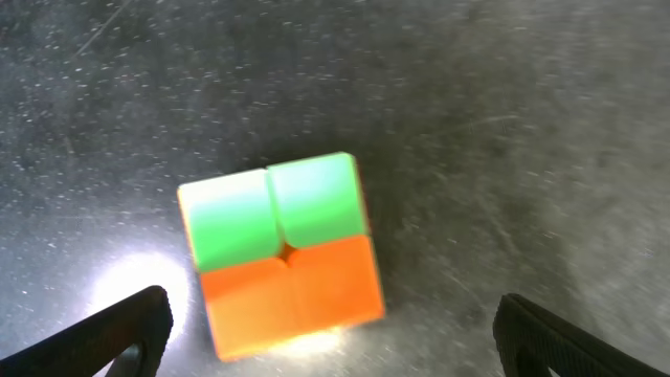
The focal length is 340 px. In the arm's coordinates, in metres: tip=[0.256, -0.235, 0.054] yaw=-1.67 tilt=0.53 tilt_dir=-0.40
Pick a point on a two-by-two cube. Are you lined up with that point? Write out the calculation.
Two-by-two cube: at (284, 251)
Where the gripper would land: (333, 296)
Gap right in the picture: about -0.014 m
Gap up in the picture: about 0.013 m
Picture right, in the arm's axes = (cos(yaw), sin(yaw)) = (cos(-1.67), sin(-1.67)) = (-0.099, -0.995)
Picture up, in the arm's axes = (-sin(yaw), cos(yaw)) = (0.995, -0.099)
Move = gap right * picture right + gap up * picture up = -0.014 * (-0.099, -0.995) + 0.013 * (0.995, -0.099) = (0.014, 0.013) m
Goal = tip + move = (0.256, -0.235) + (0.014, 0.013) = (0.270, -0.222) m
Distance to move = sqrt(0.014^2 + 0.013^2) = 0.019 m
Lined up (within 0.02 m)? 0.019 < 0.02, so yes
